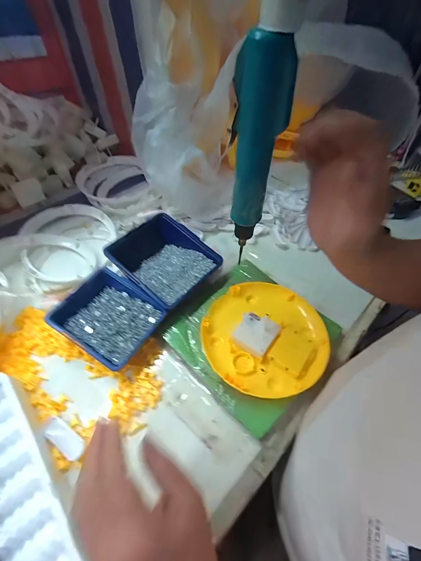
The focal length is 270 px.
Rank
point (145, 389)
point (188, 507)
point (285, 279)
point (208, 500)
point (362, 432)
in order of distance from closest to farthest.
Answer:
point (188, 507) → point (362, 432) → point (208, 500) → point (145, 389) → point (285, 279)

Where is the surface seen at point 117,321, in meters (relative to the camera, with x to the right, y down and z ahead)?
(-0.147, 0.065, 0.419)

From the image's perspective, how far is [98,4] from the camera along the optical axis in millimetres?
519

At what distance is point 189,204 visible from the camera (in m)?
0.574

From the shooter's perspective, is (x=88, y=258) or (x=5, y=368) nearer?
(x=5, y=368)

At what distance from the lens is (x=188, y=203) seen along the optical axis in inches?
22.56

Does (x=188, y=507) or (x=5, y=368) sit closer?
(x=188, y=507)

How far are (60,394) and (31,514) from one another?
0.135 m

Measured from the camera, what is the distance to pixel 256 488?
1.050 ft

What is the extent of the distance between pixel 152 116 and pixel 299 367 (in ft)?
1.599

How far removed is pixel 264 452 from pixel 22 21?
1.034 metres

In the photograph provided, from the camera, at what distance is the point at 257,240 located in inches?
22.64

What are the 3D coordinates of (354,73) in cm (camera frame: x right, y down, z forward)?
(28.8, -41.6, 53.2)

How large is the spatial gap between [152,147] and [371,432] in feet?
1.743

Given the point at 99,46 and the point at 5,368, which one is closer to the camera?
the point at 5,368

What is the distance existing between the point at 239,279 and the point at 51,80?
0.788 m

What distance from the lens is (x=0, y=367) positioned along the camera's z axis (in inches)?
15.43

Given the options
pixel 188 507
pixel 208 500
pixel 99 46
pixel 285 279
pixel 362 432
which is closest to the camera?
pixel 188 507

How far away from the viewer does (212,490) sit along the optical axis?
31.5 cm

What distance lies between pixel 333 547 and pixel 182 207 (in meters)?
0.559

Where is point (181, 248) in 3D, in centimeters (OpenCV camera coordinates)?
(-5.6, -6.2, 52.2)

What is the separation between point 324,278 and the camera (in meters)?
0.521

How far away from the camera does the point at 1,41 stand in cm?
65.3
